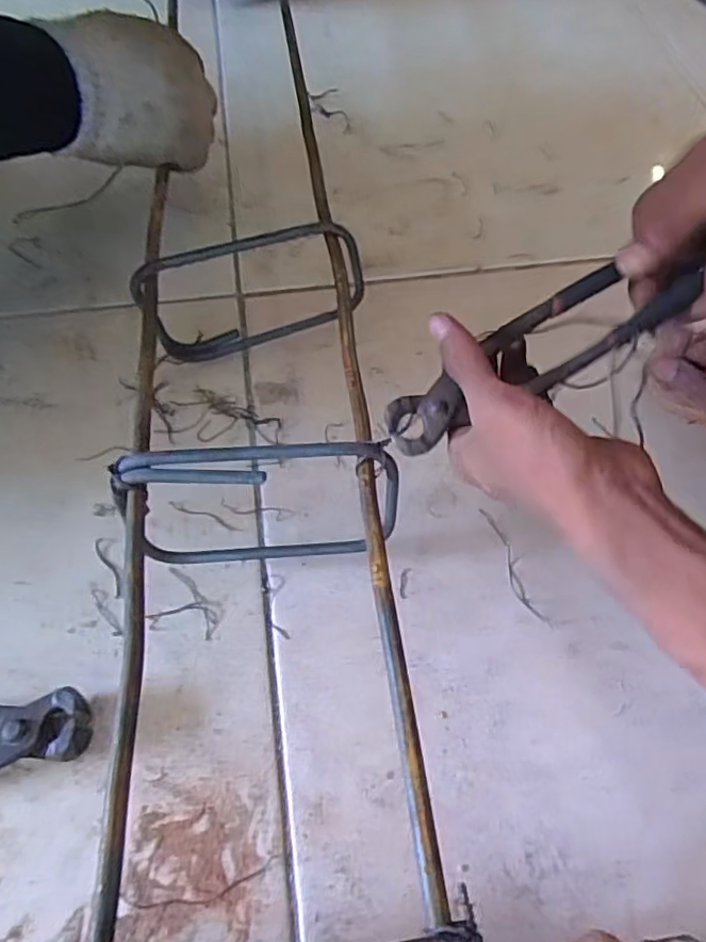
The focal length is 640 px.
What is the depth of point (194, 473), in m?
0.332
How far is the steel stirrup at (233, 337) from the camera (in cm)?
42.4
